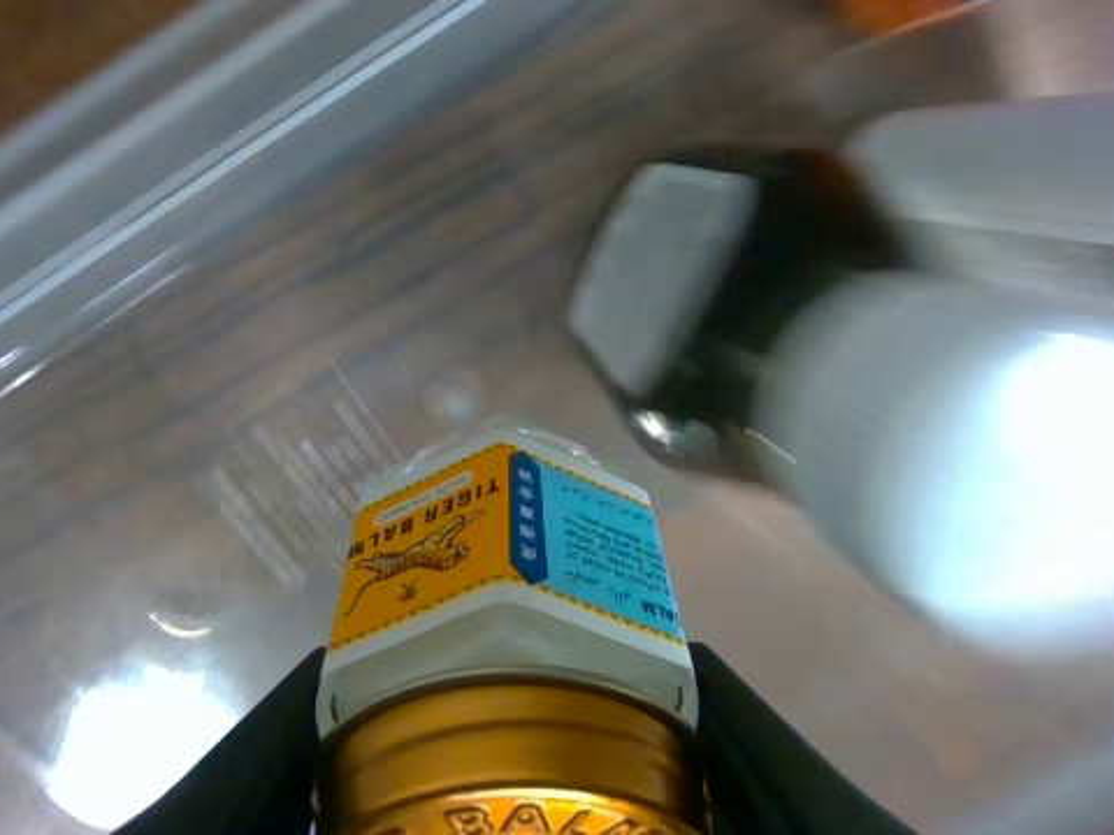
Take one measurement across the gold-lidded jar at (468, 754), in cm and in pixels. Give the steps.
Actual size ≈ 3.4 cm
Endpoints: (328, 754), (692, 754)
Apparent size = 692 - 328 = 364 px
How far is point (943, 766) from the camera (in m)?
0.231
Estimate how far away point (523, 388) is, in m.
0.176
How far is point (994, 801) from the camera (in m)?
0.238
